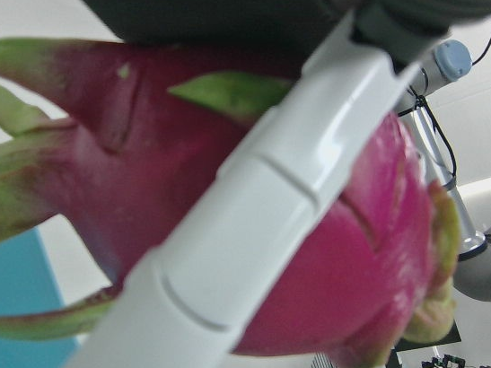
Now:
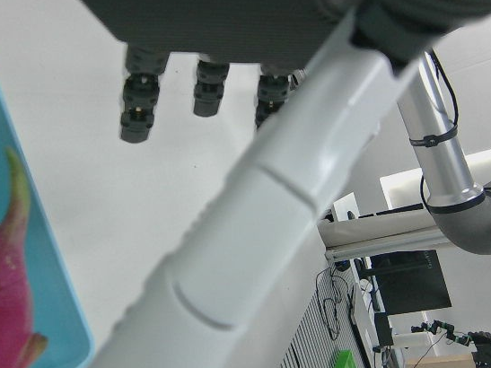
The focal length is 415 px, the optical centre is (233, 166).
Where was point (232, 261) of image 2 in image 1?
moved
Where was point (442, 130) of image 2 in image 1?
[442, 182]
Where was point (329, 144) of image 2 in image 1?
moved
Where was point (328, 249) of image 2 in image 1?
hidden
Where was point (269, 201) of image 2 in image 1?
moved
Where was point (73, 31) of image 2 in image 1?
hidden
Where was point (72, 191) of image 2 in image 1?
[86, 264]
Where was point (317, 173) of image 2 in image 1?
moved
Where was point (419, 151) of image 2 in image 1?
hidden
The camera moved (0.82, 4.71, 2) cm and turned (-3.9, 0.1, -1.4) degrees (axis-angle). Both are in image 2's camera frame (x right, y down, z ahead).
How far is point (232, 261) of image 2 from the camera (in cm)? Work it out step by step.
Match in image 1: it moved, so can't triangulate
Estimated depth ≈ 6.5 cm
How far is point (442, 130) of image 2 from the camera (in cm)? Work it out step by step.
Match in image 1: (442, 182)
Lens distortion: small
Corrected for the turn = (442, 182) rotated by (3.9, -0.1, 1.4) degrees = (441, 159)
Parallax in y = 159 - 130 = 29 px
Pixels from centre = 159 - 166 = -7 px
Depth = (focal length × move down - pixels from centre × move ahead) / parallax = (415 × 4.71 - (-7) × 2) / 29 = (1954.65 - (-14)) / 29 = 1968.65 / 29 = 67.9 cm
